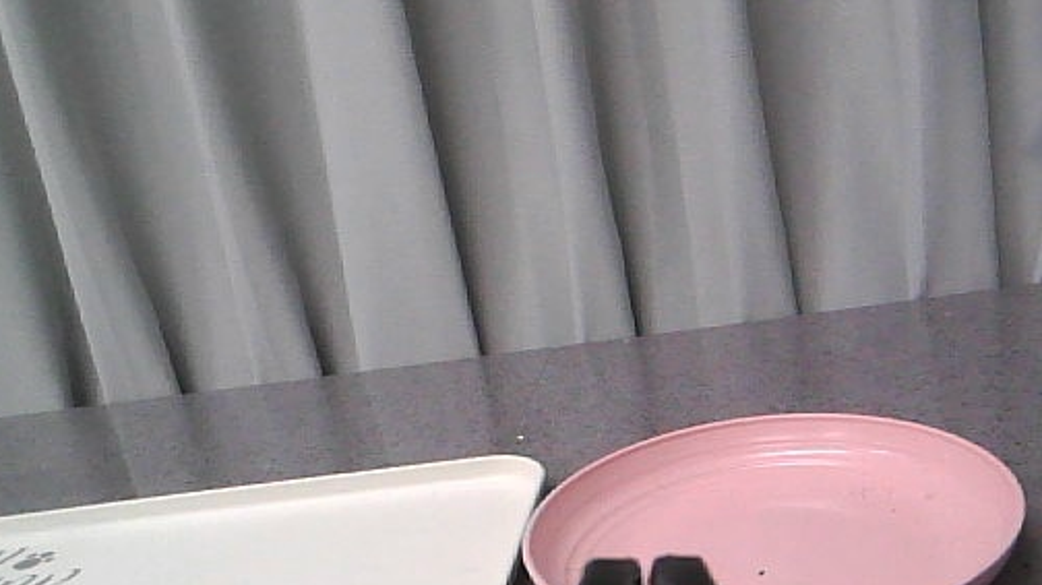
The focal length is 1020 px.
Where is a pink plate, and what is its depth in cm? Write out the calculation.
Pixel: (846, 532)
Opposite edges: (524, 541), (1012, 541)
Size in pixels = 1012 - 524 = 488 px
True size ≈ 19.0 cm
Distance = focal length * true size / size in pixels = 1020 * 19.0 / 488 = 39.7 cm
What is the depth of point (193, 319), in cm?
85.1
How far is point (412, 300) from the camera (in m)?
0.82
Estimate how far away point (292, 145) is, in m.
0.80
